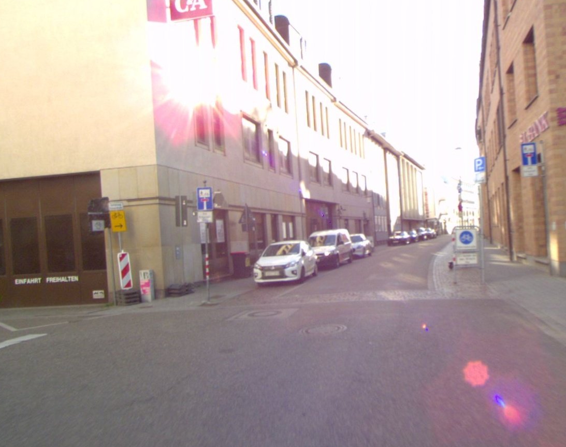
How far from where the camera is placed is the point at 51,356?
27.2 ft

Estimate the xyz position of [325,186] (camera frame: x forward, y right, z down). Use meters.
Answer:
(33.33, 3.29, -2.62)

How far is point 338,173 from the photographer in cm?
3721

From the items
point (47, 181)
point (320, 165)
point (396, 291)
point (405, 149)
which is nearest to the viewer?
point (396, 291)

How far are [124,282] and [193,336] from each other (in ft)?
20.8

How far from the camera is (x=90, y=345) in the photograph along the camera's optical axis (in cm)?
894

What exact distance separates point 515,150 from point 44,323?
15950mm

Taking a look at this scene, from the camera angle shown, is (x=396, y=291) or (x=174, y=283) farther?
(x=174, y=283)

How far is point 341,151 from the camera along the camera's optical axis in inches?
1516

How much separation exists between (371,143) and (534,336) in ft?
138

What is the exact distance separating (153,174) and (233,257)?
546cm

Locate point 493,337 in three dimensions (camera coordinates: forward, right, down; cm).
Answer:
(696, 333, 179)

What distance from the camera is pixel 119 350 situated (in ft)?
26.5

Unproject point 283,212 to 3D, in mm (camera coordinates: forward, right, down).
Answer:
(25171, 208, -552)

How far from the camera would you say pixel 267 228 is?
23.2m

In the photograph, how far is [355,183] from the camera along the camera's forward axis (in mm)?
41498

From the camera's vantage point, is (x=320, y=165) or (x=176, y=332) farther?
(x=320, y=165)

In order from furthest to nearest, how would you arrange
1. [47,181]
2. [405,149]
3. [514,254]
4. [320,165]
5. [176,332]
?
[405,149], [320,165], [514,254], [47,181], [176,332]

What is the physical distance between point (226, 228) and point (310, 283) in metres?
4.60

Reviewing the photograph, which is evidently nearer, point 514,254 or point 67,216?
point 67,216

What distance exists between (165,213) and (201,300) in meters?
2.88

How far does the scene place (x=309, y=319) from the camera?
9.24 metres

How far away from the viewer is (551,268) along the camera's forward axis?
12.5 metres
